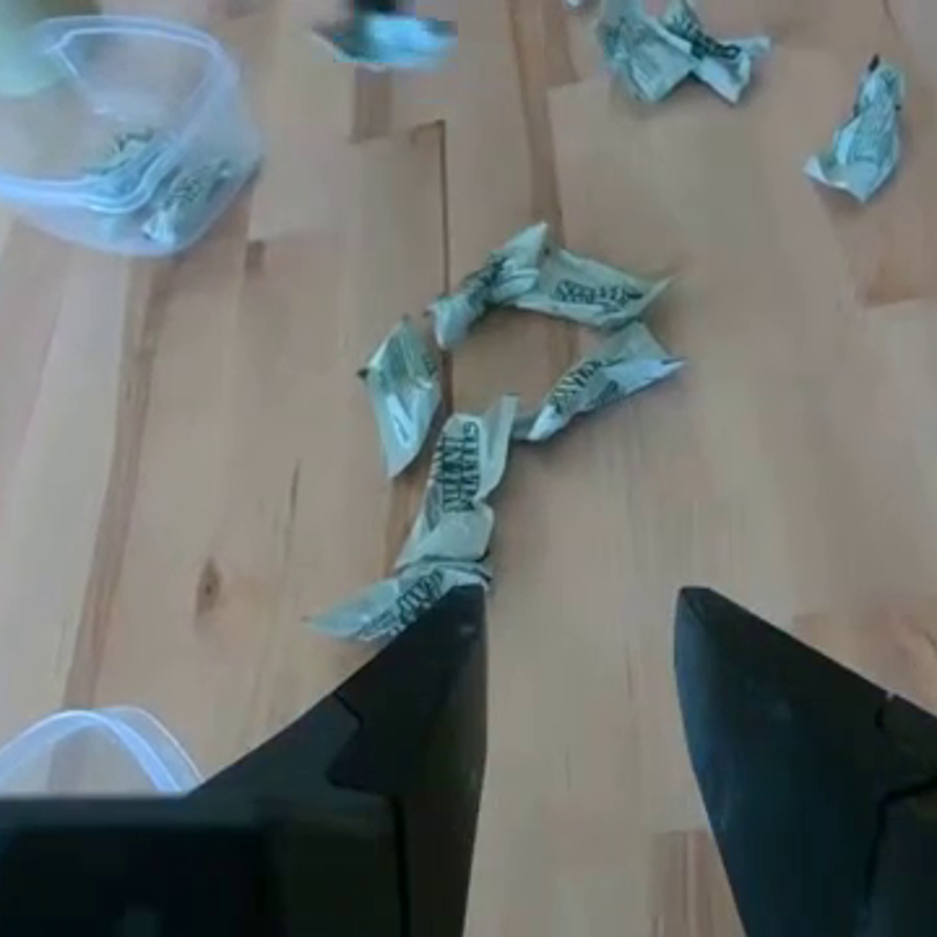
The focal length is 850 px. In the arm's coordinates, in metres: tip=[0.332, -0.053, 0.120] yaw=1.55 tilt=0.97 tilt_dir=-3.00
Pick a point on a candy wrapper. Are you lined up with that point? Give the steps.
Candy wrapper: pixel (855, 167)
Spot straight below the gripper: (660, 821)
Gap right in the picture ≈ 0.084 m
Gap up in the picture ≈ 0.193 m
Picture right, in the arm's axes = (cos(yaw), sin(yaw)) = (cos(1.55), sin(1.55)) = (0.021, 1.000)
Picture up, in the arm's axes = (-sin(yaw), cos(yaw)) = (-1.000, 0.021)
Move = gap right × picture right + gap up × picture up = 0.084 × (0.021, 1.000) + 0.193 × (-1.000, 0.021) = (-0.191, 0.088) m
Target = tip + move = (0.332, -0.053) + (-0.191, 0.088) = (0.141, 0.035) m
Distance to move = √((-0.191)² + 0.088²) = 0.210 m
Lined up (within 0.02 m)? 0.210 ≥ 0.02, so no
